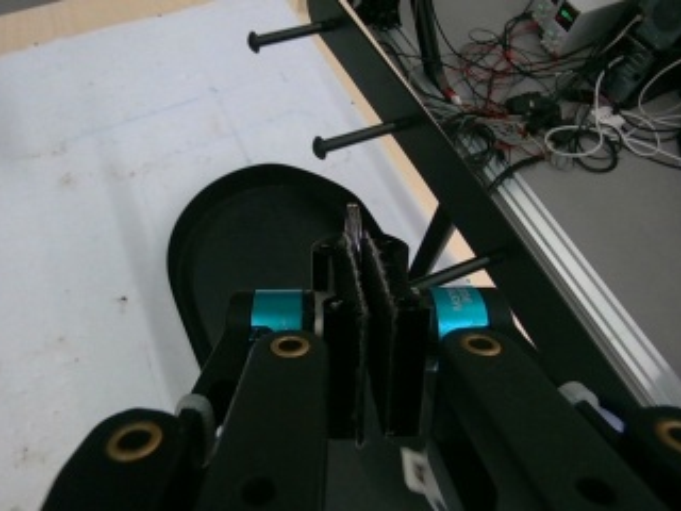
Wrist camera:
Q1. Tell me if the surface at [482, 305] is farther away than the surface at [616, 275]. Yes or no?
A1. no

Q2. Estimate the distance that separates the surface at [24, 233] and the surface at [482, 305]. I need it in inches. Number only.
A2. 15.1

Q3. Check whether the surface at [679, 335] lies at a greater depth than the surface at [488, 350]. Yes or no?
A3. yes

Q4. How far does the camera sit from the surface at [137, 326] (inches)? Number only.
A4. 12.8

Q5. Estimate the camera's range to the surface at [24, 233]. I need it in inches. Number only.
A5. 13.7

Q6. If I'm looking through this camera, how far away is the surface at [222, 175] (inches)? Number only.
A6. 15.2

